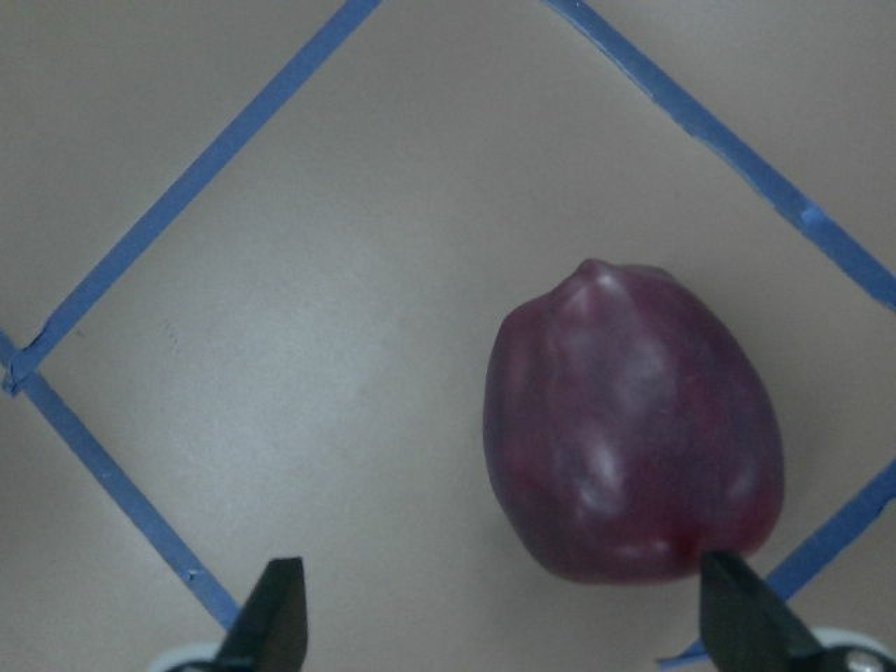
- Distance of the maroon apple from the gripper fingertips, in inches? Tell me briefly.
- From the end effector fingertips to the maroon apple it is 2 inches.
